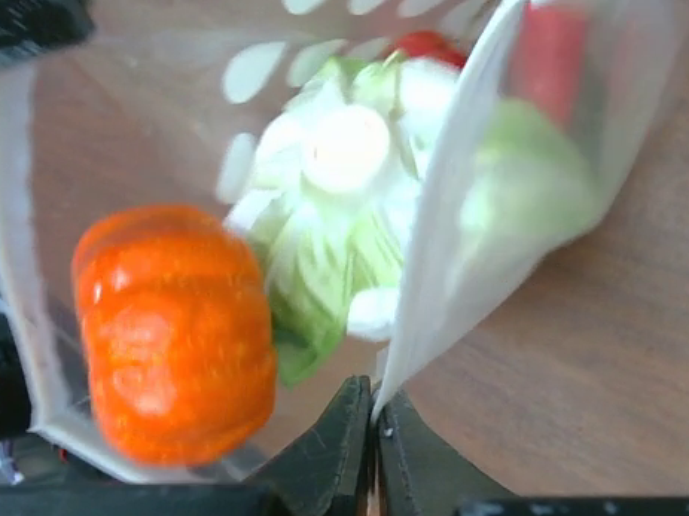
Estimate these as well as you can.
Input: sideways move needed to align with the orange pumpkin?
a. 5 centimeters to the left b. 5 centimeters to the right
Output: a.
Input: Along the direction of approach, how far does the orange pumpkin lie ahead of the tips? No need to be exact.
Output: 1 centimeter
